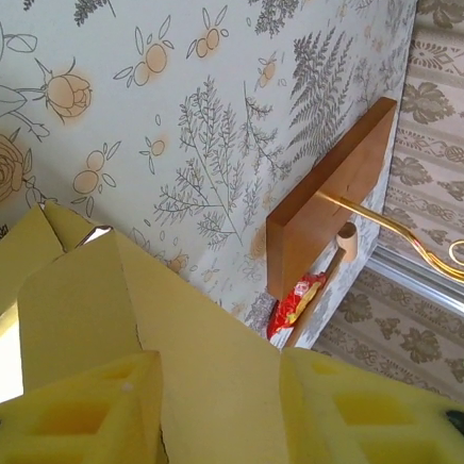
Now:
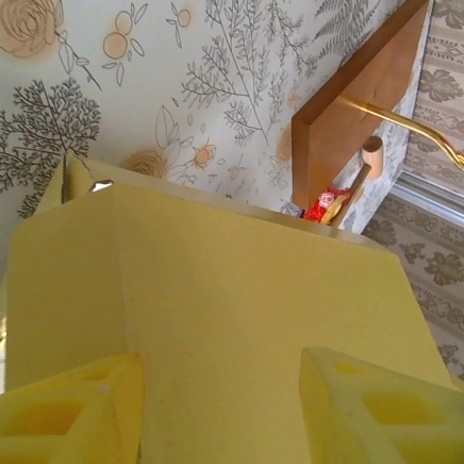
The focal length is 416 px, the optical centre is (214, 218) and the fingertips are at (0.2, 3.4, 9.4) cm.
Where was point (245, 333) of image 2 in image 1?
out of view
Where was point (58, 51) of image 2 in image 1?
[24, 195]
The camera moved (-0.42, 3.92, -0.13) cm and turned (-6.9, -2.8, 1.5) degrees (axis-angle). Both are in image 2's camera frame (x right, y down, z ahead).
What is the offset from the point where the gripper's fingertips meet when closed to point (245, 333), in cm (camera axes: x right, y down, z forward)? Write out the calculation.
In image 1: out of view, so can't triangulate
Estimated depth ≈ 13.3 cm
Right of the camera = (x - centre x) * depth / focal length = (245 - 214) * 13.3 / 416 = 1.0 cm
Down from the camera = (y - centre y) * depth / focal length = (333 - 218) * 13.3 / 416 = 3.7 cm
Offset = (right, down, depth) - fingertips = (1.0, 3.7, 13.3) - (0.2, 3.4, 9.4) = (0.8, 0.3, 3.9) cm
Would closing now pinch that exact spot? no
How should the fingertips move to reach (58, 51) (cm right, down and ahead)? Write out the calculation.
In image 1: (24, 195)
Lens distortion: small
Corrected for the turn = (24, 195) rotated by (6.9, 2.8, -1.5) degrees = (45, 150)
Disparity in y = 150 - 51 = 99 px
Pixels from centre = 150 - 218 = -68 px
Depth = (focal length * move down - pixels from centre * move ahead) / disparity = (416 * 3.92 - (-68) * (-0.13)) / 99 = (1630.72 - 8.84) / 99 = 1621.88 / 99 = 16.4 cm
Right of the camera = (x - centre x) * depth / focal length = (58 - 214) * 16.4 / 416 = -6.1 cm
Down from the camera = (y - centre y) * depth / focal length = (51 - 218) * 16.4 / 416 = -6.6 cm
Offset = (right, down, depth) - fingertips = (-6.1, -6.6, 16.4) - (0.2, 3.4, 9.4) = (-6.3, -10.0, 7.0) cm
Would closing now pinch that exact spot? no
